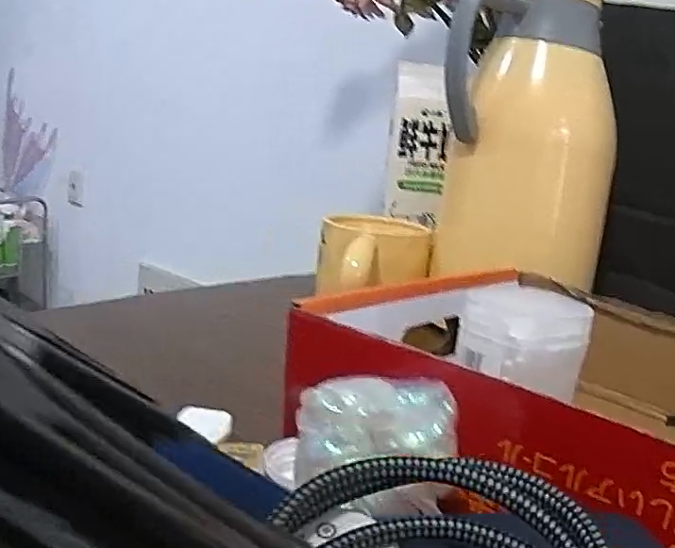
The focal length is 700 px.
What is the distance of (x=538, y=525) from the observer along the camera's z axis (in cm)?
14.0

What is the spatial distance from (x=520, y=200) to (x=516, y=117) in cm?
6.5

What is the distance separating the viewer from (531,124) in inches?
20.42

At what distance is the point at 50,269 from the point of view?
72.29 inches

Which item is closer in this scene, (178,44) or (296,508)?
(296,508)

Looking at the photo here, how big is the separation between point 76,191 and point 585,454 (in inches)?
65.18

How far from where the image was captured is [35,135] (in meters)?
1.896

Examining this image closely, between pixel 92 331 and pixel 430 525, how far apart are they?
1.330ft

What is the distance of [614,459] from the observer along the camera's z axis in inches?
8.79

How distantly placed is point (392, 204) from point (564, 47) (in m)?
0.247

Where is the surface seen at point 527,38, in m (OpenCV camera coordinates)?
(0.144, -0.194, 0.529)

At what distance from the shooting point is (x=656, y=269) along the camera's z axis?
1.909 ft

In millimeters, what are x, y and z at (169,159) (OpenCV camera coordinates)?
(-333, -235, 1368)

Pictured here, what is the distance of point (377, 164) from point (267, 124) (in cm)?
25.7

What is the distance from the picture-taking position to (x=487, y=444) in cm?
25.7

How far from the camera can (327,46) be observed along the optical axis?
104.0 cm

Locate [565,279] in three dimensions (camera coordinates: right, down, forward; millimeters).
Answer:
(180, 1, 539)

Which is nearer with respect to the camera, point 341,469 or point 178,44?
point 341,469

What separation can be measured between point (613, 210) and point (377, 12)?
1.007ft

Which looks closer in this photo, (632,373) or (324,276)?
(632,373)

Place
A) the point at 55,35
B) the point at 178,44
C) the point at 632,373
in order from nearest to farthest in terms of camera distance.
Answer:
1. the point at 632,373
2. the point at 178,44
3. the point at 55,35

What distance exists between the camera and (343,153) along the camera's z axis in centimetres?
102.5

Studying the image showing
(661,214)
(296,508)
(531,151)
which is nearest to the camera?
(296,508)
